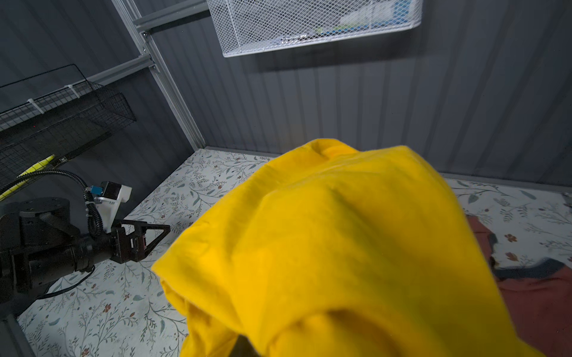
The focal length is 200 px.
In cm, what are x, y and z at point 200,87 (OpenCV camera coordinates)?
(-28.7, -30.6, 75.9)

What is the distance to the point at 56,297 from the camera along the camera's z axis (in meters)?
0.534

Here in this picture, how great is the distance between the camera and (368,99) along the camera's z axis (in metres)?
0.515

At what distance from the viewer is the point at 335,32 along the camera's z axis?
352 mm

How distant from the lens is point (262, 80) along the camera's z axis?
619 mm

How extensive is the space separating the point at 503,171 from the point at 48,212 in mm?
906

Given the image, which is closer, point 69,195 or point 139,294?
point 139,294

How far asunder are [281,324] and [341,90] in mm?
558

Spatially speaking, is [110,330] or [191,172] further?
[191,172]

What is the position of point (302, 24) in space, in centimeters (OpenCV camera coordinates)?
(5.0, -25.9, 36.9)

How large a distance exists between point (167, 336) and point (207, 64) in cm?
70.6

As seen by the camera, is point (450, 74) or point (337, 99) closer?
point (450, 74)

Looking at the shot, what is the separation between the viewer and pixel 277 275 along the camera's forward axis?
0.259ft

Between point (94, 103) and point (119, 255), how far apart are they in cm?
48.7

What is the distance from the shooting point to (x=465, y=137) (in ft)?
1.546

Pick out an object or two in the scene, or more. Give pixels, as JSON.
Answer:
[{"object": "cloth", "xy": [340, 247]}]

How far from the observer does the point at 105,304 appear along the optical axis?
48.5 centimetres

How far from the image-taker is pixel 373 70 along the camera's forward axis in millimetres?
469
